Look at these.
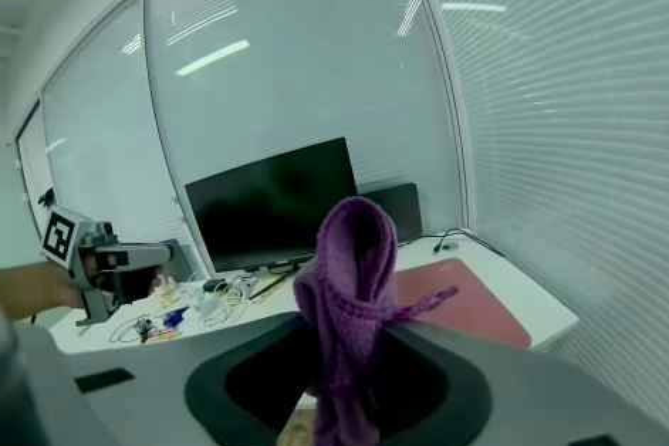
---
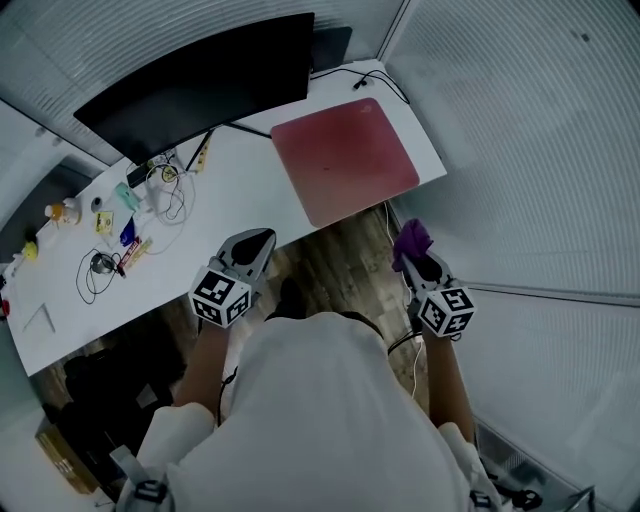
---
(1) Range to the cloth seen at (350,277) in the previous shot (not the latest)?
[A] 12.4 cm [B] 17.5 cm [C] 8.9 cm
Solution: [C] 8.9 cm
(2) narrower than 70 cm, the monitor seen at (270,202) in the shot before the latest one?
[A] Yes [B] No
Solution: [A] Yes
